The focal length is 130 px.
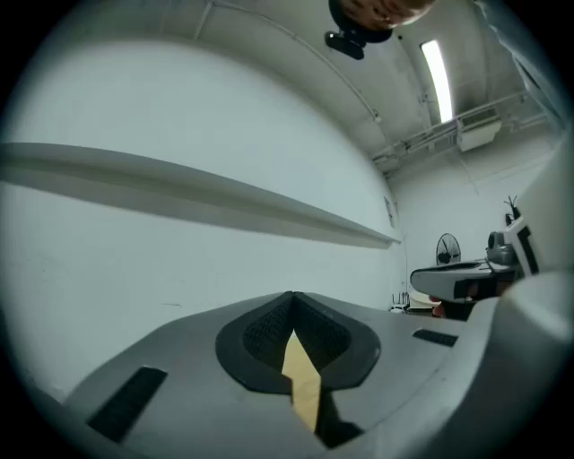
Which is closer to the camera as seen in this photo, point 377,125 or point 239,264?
point 239,264

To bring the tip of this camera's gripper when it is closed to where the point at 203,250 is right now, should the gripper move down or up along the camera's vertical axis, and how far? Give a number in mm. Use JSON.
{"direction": "down", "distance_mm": 36}

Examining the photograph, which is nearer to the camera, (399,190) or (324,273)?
(324,273)

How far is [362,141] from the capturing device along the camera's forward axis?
2052mm

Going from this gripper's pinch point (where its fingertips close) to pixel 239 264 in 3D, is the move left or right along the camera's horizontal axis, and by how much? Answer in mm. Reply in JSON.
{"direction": "left", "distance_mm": 228}

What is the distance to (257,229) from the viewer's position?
67.2 centimetres

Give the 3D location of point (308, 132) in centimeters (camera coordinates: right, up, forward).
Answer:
(15.8, 72.8, 88.8)

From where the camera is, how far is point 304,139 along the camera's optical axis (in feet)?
2.687

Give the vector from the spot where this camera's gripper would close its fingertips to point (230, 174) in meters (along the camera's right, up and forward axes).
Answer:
(-0.220, 0.253, 0.344)

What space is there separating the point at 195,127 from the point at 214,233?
0.429 m

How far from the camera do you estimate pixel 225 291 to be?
0.513 meters

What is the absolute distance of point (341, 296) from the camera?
3.220 feet

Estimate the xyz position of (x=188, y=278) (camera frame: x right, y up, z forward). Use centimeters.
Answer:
(-38.3, -19.2, 43.7)

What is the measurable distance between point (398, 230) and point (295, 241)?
2.832 metres

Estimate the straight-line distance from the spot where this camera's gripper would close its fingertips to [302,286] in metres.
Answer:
0.724

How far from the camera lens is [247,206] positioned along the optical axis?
0.662 m

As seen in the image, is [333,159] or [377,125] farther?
[377,125]

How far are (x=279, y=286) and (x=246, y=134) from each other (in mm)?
753

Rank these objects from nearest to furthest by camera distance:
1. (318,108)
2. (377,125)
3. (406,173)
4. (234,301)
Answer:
1. (234,301)
2. (318,108)
3. (377,125)
4. (406,173)

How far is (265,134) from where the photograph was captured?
58.5 centimetres

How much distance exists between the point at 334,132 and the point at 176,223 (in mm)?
1646

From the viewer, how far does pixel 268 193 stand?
0.573 meters

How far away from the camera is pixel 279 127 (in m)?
0.674

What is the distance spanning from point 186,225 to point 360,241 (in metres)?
1.529

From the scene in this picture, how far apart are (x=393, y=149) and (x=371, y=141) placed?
605mm

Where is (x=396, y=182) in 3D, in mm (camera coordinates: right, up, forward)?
(2852, 1216, 2887)

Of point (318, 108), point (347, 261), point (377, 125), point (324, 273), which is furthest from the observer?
point (377, 125)
